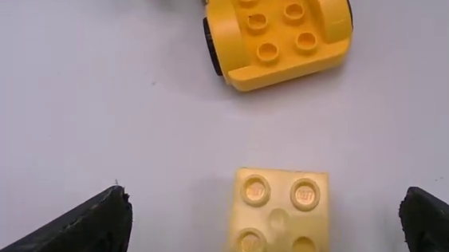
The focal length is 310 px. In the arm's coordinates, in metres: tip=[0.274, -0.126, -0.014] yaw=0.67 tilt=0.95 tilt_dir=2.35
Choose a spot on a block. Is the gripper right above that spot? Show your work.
Block: at (278, 225)
Where the gripper would land: (265, 206)
Error right in the picture ≈ 0.004 m
Error up in the picture ≈ -0.006 m
Picture right, in the arm's axes = (cos(yaw), sin(yaw)) = (cos(0.67), sin(0.67)) = (0.784, 0.621)
Picture up, in the arm's axes = (-sin(yaw), cos(yaw)) = (-0.621, 0.784)
Move = error right · picture right + error up · picture up = 0.004 · (0.784, 0.621) + (-0.006) · (-0.621, 0.784) = (0.007, -0.002) m
Target = tip + move = (0.274, -0.126) + (0.007, -0.002) = (0.281, -0.128) m
Distance to move = √(0.007² + (-0.002)²) = 0.007 m
Lined up (within 0.02 m)? 0.007 < 0.02, so yes
